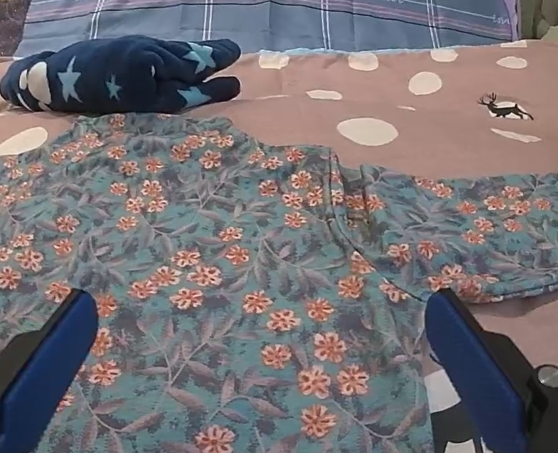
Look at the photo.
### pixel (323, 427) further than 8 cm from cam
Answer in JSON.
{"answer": true}

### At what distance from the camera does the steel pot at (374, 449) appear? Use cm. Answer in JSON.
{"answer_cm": null}

